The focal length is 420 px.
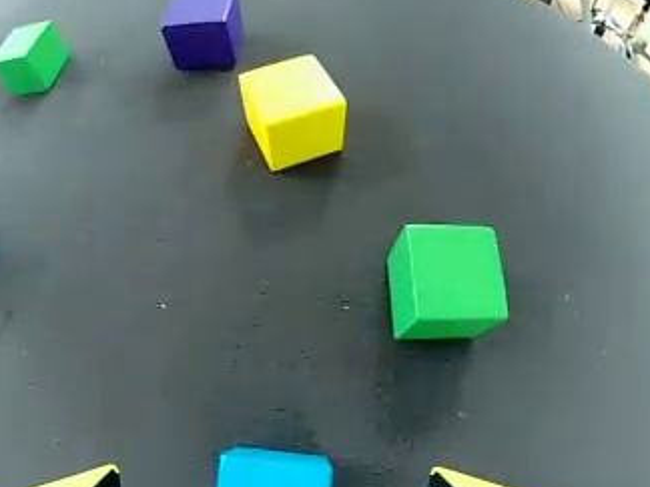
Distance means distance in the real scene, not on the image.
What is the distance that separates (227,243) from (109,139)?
8.2 cm

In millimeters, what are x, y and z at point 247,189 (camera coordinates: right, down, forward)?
(-30, -22, 164)

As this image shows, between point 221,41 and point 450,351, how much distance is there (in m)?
0.162

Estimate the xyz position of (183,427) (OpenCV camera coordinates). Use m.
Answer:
(-0.048, 0.062, 0.127)

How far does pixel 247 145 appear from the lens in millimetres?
173

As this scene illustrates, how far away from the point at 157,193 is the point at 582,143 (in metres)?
0.207

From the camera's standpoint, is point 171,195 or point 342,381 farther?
point 171,195

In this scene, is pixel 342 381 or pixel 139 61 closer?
pixel 342 381

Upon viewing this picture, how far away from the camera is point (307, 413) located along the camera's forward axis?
132 mm

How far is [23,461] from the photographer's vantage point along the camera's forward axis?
0.379 feet

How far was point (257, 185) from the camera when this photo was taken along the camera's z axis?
0.541 ft

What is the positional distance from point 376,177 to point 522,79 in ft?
0.378

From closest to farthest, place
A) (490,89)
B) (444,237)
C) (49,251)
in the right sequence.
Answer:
(444,237)
(49,251)
(490,89)

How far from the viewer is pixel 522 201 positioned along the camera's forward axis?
171 mm

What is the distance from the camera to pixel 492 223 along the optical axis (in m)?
0.165

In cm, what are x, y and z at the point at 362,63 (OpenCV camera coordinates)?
(2.0, -9.0, 19.6)

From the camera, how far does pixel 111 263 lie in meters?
0.150

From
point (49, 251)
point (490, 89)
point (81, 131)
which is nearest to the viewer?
point (49, 251)

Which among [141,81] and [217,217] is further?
[141,81]

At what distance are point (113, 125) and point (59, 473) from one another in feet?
0.507

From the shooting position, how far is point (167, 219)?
0.518 ft

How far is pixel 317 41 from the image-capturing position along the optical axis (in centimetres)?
20.2

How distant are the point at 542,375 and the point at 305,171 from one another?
12.2 cm
